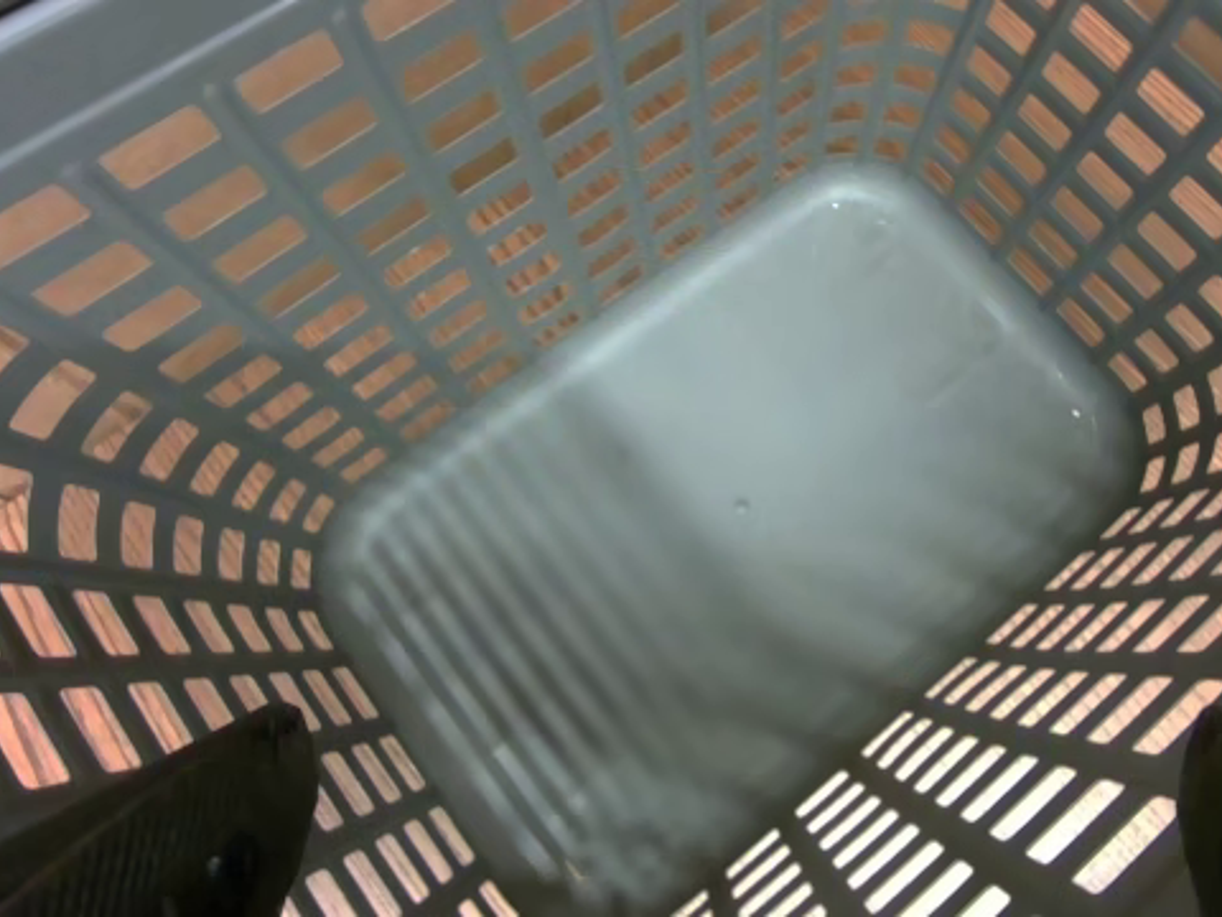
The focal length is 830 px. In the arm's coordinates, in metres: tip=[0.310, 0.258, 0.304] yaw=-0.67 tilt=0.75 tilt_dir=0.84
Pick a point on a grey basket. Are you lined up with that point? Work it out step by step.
Grey basket: at (731, 485)
Spot straight below the gripper: (697, 718)
Gap right in the picture ≈ 0.014 m
Gap up in the picture ≈ 0.107 m
Picture right, in the arm's axes = (cos(yaw), sin(yaw)) = (cos(-0.67), sin(-0.67)) = (0.784, -0.621)
Picture up, in the arm's axes = (-sin(yaw), cos(yaw)) = (0.621, 0.784)
Move = gap right × picture right + gap up × picture up = 0.014 × (0.784, -0.621) + 0.107 × (0.621, 0.784) = (0.077, 0.075) m
Target = tip + move = (0.310, 0.258) + (0.077, 0.075) = (0.387, 0.333) m
Distance to move = √(0.077² + 0.075²) = 0.107 m
Lined up (within 0.02 m)? 0.107 ≥ 0.02, so no
